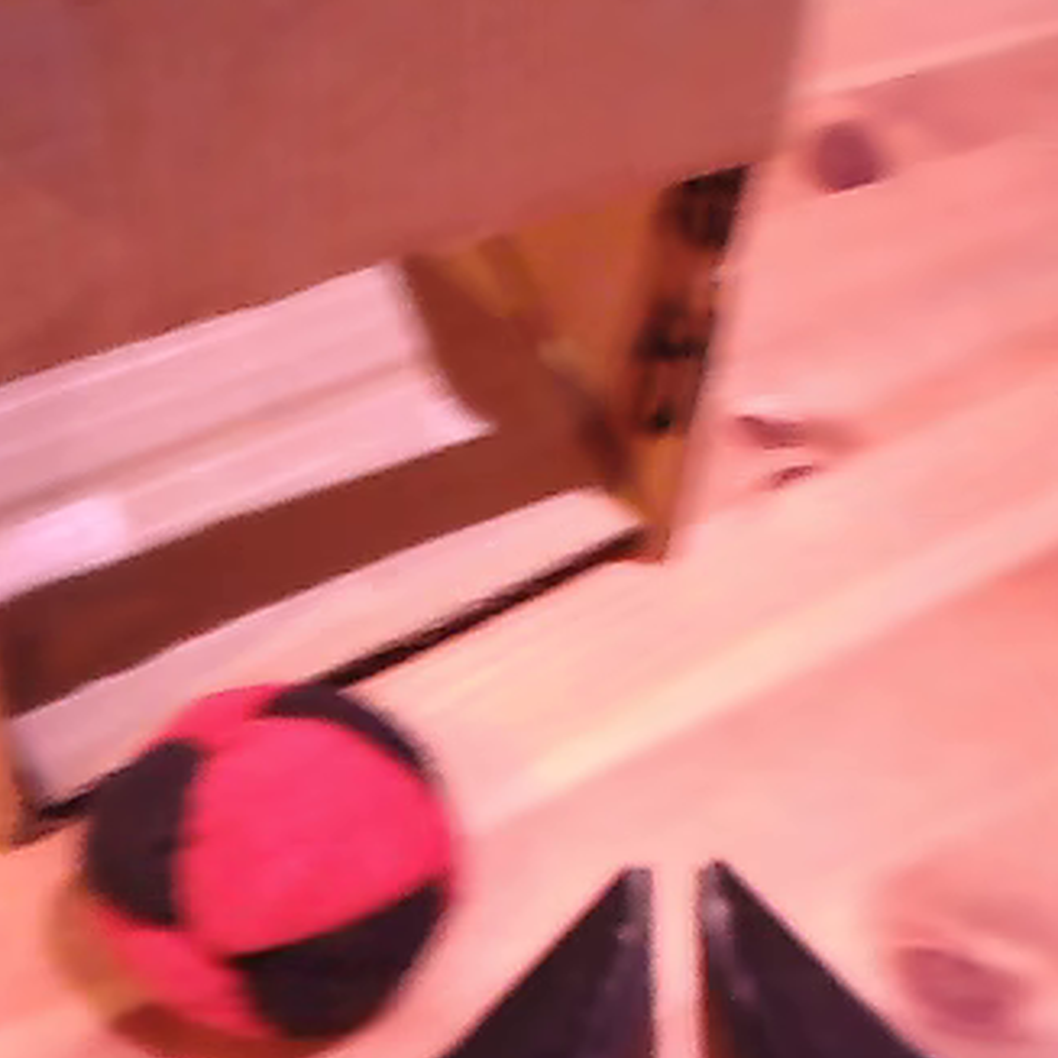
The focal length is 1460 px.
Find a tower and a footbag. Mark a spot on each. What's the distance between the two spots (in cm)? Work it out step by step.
Tower: pixel (221, 63), depth ≈ 17.6 cm
Footbag: pixel (266, 862), depth ≈ 21.6 cm
Difference across the image ≈ 10.4 cm
Depth difference = 21.6 − 17.6 = 4.0 cm
Straight-line distance = √(difference across the image² + depth difference²) = √(10.4² + 4.0²) = 11.1 cm
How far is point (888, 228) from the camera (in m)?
0.435
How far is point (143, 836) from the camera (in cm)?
21.9
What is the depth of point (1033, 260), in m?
0.433
